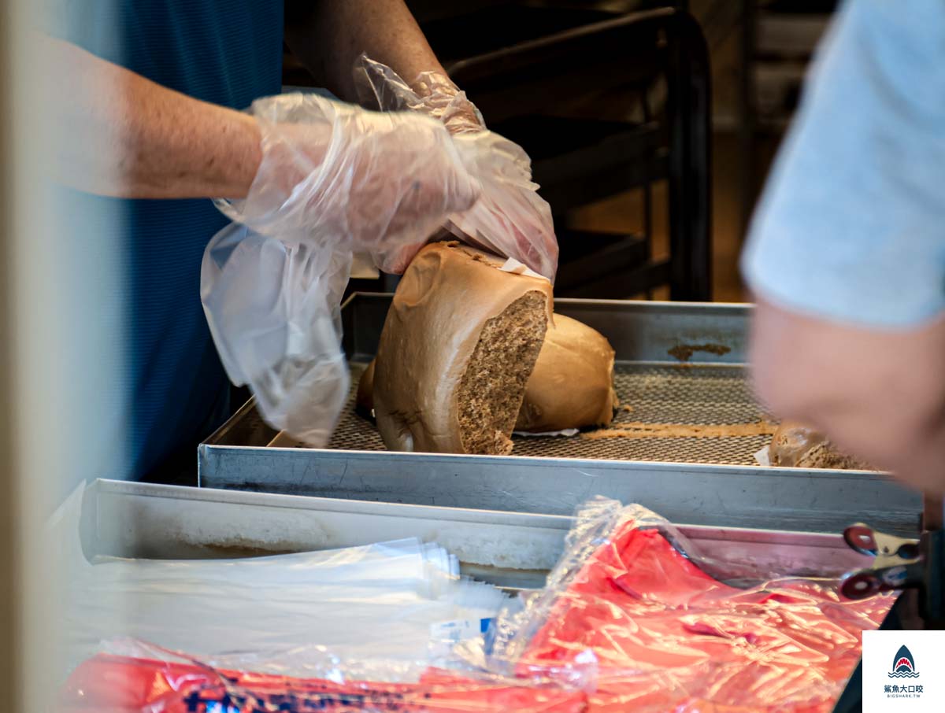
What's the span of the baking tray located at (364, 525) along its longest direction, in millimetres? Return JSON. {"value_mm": 551}
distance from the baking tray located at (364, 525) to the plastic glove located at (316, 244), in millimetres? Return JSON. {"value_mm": 203}
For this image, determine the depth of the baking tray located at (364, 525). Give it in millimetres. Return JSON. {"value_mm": 1081}
